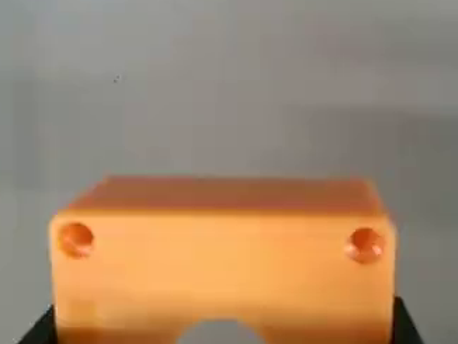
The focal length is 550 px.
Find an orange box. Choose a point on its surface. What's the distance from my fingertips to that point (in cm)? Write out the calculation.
Where the fingertips would meet: at (233, 309), depth: about 15.6 cm
Orange box: at (155, 257), depth: about 11.9 cm
Forward = object depth - fingertip depth = 11.9 - 15.6 = -3.7 cm
Right of the fingertips: about -1.5 cm
Down from the fingertips: about -2.3 cm
Total distance = sqrt(forward^2 + right^2 + down^2) = sqrt((-3.7)^2 + (-1.5)^2 + (-2.3)^2) = 4.6 cm
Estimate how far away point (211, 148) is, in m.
0.379
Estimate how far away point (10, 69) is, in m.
0.370
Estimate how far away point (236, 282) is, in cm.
11.9
